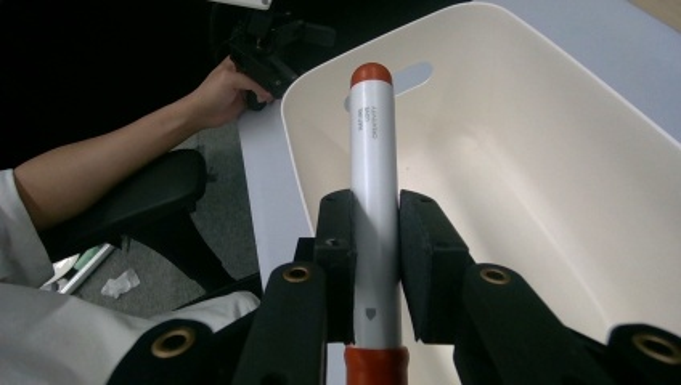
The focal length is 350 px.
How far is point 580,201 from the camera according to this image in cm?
25.9

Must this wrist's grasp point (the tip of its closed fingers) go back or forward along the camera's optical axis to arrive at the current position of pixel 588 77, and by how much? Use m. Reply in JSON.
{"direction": "forward", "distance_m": 0.088}

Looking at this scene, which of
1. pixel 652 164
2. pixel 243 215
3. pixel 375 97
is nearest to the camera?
pixel 375 97

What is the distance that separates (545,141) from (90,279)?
1.607m

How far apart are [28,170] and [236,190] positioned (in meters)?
0.978

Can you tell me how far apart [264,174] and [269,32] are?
16.7 centimetres

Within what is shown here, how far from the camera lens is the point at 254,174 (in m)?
0.439

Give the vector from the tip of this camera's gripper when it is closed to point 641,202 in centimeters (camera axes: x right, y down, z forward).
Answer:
(16.6, -0.1, 8.9)

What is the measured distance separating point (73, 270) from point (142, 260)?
29.0 centimetres

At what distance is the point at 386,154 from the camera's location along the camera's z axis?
0.343ft

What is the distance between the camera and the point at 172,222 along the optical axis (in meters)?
0.487

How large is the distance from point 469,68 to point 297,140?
16.4 cm

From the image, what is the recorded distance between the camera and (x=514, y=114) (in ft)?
0.970

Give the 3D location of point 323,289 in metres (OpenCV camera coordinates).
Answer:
(-0.003, 0.018, 0.065)

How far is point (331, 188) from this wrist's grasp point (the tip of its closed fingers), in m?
0.210

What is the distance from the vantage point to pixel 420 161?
0.367 m

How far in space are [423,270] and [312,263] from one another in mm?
24

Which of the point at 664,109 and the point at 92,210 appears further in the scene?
the point at 92,210

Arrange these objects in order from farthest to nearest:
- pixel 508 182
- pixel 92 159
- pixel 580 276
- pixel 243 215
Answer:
pixel 243 215 > pixel 92 159 > pixel 508 182 > pixel 580 276

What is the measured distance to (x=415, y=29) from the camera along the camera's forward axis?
27.2 centimetres

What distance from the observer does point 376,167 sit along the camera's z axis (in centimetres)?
10.2

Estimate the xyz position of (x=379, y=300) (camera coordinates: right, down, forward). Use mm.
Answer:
(10, 28, 89)

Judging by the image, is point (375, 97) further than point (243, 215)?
No

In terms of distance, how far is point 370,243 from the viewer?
3.70 inches

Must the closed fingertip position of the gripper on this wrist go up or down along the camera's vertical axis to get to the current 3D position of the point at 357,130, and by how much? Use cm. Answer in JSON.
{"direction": "up", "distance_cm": 2.6}

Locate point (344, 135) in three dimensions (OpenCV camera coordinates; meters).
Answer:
(0.004, -0.055, 0.336)

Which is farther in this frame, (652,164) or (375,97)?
(652,164)
